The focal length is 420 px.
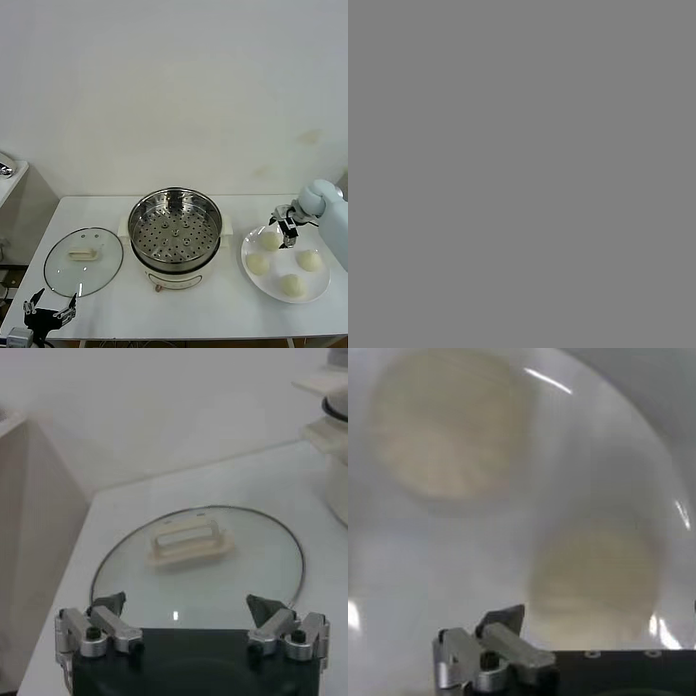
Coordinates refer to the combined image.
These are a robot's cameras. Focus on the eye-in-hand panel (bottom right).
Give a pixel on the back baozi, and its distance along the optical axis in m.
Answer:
(593,578), 0.261 m

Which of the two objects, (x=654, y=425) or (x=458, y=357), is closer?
(x=458, y=357)

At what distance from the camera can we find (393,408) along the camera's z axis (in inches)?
9.50

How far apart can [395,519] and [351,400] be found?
0.07m

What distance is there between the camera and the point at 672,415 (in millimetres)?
265

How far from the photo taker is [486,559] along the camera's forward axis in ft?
0.84

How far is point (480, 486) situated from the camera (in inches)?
9.97

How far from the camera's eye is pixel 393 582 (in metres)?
0.26

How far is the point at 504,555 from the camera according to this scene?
258 mm

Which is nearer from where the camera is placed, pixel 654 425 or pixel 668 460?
pixel 668 460

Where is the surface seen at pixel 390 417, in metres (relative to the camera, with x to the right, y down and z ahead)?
(-0.070, -0.057, 0.242)

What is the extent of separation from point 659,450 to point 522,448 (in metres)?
0.08

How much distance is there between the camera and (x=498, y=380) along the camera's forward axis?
0.24 metres

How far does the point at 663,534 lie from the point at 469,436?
13.2 cm

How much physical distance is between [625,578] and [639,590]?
12 mm

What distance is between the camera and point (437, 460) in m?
0.25

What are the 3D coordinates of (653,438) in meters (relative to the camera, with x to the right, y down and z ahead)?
(0.079, -0.050, 0.241)
